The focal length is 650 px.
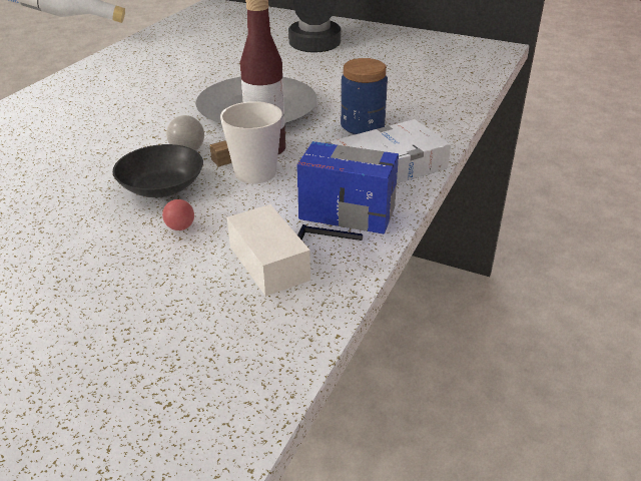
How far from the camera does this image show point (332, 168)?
0.796m

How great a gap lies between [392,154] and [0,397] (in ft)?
1.681

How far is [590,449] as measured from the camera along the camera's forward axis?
130.0 centimetres

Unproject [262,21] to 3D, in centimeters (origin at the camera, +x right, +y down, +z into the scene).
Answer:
(-7.8, -29.6, 88.2)

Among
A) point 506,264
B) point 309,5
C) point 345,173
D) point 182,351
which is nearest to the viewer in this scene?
point 182,351

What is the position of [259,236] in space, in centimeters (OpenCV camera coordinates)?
(-7.0, -0.4, 75.1)

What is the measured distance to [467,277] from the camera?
1726mm

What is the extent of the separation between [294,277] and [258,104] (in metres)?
0.304

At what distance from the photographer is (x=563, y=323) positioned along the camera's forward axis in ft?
5.201

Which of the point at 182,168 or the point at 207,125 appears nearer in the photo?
the point at 182,168

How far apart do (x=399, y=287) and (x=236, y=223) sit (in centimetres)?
98.2

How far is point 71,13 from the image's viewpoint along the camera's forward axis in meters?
1.292

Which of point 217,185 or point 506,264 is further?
point 506,264

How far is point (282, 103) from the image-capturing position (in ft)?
3.147

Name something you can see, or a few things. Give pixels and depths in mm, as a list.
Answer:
- ball (185, 132): 960 mm
- jar (364, 95): 993 mm
- hex key (329, 232): 822 mm

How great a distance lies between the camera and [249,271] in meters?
0.762

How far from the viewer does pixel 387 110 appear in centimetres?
111.2

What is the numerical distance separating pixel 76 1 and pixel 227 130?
0.621 metres
